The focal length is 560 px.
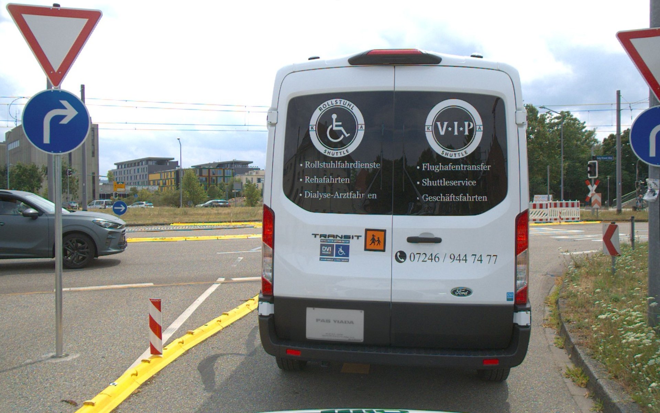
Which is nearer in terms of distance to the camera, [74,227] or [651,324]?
[651,324]

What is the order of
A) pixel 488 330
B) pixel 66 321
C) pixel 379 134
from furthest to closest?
pixel 66 321 > pixel 379 134 > pixel 488 330

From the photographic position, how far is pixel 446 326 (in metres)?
3.75

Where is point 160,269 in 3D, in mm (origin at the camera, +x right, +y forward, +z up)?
(-3600, 11393, -1308)

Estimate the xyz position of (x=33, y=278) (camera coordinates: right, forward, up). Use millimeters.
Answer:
(-5608, 10318, -1343)

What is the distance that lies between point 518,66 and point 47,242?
10.4 m

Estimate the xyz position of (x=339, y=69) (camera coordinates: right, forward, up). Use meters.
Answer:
(0.03, 4.00, 0.92)

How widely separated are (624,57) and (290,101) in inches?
163

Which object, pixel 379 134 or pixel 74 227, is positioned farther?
pixel 74 227

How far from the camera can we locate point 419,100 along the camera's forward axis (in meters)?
3.87

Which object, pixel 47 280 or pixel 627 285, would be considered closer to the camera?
pixel 627 285

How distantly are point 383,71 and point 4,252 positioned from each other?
10110mm

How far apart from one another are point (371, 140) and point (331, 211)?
0.55m

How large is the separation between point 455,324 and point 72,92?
4.33m

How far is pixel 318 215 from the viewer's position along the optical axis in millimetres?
3932

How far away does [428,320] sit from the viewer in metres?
3.71

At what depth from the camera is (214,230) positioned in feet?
73.9

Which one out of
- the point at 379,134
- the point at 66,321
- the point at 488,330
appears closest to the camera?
the point at 488,330

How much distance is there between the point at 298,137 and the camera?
13.3ft

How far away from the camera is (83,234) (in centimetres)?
1151

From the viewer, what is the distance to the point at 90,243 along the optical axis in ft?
38.6

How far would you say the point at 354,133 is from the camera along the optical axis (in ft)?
12.7

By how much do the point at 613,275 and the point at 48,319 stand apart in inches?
323
